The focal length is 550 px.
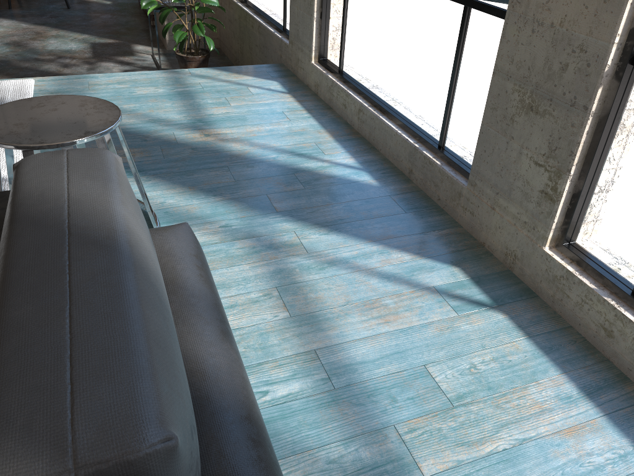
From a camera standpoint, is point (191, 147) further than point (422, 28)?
Yes

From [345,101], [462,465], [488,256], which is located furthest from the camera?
[345,101]

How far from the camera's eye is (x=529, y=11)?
5.76 ft

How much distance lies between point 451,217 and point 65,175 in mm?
1678

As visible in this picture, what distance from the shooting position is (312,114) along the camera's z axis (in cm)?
328

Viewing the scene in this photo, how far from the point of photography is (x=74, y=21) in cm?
678

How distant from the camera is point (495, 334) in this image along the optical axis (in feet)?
5.72

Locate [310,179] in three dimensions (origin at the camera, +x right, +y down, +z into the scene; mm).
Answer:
(-31, -275, 2577)

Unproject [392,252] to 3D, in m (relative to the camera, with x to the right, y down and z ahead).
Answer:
(0.29, 0.06, 2.10)

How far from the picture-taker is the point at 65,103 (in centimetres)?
192

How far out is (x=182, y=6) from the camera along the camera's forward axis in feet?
16.7

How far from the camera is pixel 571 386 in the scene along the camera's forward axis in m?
1.58

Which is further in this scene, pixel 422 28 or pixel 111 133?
pixel 111 133

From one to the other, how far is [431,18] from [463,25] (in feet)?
0.82

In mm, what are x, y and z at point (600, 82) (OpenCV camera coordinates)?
(802, -441, 1555)

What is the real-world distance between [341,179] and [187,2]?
11.4ft

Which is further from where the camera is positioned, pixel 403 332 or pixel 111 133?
pixel 111 133

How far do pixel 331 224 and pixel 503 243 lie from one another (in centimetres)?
67

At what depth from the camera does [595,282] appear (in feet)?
5.65

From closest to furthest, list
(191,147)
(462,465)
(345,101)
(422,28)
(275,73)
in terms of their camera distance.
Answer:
1. (462,465)
2. (422,28)
3. (191,147)
4. (345,101)
5. (275,73)

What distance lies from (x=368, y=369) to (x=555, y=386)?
537 mm

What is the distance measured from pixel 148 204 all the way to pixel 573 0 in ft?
5.35

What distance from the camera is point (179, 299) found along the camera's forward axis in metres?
1.22
